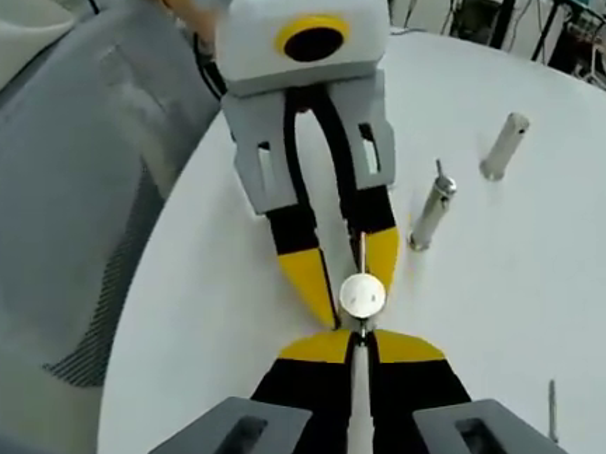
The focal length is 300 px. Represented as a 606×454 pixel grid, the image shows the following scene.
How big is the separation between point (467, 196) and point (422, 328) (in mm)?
120

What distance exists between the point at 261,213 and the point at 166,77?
0.211m

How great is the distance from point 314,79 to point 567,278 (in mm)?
239

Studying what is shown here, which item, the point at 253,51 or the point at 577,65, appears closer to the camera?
the point at 253,51

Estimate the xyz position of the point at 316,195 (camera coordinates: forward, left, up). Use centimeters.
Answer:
(22.7, -1.0, 2.4)

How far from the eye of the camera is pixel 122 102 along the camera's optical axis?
8.54 inches

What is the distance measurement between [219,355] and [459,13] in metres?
2.371

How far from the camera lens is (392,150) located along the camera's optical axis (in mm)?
142

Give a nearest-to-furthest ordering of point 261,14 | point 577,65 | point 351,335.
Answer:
point 261,14, point 351,335, point 577,65

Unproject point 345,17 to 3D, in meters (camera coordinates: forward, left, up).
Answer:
(0.081, -0.012, 0.070)

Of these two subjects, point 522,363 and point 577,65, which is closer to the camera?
point 522,363

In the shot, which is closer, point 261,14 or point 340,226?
point 261,14

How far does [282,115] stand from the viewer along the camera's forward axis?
137 millimetres

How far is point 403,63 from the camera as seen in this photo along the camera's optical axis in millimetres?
340

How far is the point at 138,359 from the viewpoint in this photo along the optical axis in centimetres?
16.5

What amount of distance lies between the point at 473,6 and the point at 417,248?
224.7 centimetres

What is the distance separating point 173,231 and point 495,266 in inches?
9.58

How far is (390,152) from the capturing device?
142 millimetres

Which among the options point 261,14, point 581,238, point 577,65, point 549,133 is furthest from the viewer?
point 577,65

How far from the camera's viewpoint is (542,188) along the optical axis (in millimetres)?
216

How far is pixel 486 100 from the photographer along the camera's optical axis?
29.3cm

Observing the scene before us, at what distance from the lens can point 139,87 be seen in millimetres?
227

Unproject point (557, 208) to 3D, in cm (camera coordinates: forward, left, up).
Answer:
(20.3, -23.5, 1.2)
